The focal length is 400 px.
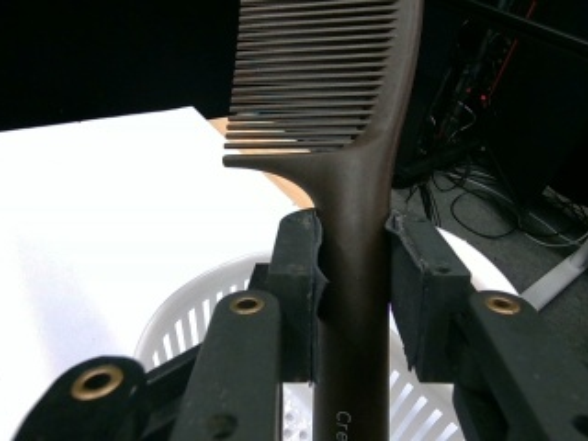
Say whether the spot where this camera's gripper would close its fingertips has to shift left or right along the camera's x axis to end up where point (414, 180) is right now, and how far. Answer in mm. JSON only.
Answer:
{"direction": "right", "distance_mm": 467}

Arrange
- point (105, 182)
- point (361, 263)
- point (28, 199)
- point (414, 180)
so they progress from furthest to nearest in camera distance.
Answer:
point (414, 180), point (105, 182), point (28, 199), point (361, 263)

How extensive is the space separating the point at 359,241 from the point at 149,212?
0.27m

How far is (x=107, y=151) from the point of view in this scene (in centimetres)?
37.6

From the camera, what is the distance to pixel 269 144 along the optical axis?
0.10 metres

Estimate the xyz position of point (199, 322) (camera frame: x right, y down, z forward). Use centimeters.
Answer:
(-3.8, 4.1, 16.4)

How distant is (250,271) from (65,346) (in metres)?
0.13

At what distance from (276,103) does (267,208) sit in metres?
0.25

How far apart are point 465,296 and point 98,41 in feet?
2.02

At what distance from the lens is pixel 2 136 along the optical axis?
366 mm

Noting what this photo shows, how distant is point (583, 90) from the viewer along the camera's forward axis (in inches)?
47.24

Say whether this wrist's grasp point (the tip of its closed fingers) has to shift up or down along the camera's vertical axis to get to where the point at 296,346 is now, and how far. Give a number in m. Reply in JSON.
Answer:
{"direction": "down", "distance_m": 0.018}

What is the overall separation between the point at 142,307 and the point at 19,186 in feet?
0.52

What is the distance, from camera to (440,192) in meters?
1.65

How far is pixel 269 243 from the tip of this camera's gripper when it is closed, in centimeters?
20.8

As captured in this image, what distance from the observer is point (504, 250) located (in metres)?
1.41

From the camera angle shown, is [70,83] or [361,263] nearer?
[361,263]

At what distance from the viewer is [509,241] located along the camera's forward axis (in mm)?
1459

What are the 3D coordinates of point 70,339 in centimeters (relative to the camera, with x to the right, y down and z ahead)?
(-12.5, 6.7, 23.2)

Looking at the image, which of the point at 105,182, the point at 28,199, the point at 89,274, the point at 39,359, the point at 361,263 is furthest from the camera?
the point at 105,182

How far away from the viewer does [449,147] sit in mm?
1672

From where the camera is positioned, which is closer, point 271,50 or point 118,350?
point 271,50

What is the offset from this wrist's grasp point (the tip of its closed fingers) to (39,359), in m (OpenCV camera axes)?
(-0.151, 0.068, 0.109)

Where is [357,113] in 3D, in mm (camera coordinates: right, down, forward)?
(15, -25, 93)

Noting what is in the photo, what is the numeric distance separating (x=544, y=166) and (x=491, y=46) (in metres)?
0.56

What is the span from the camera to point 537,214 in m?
1.60

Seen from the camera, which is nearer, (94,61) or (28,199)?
(28,199)
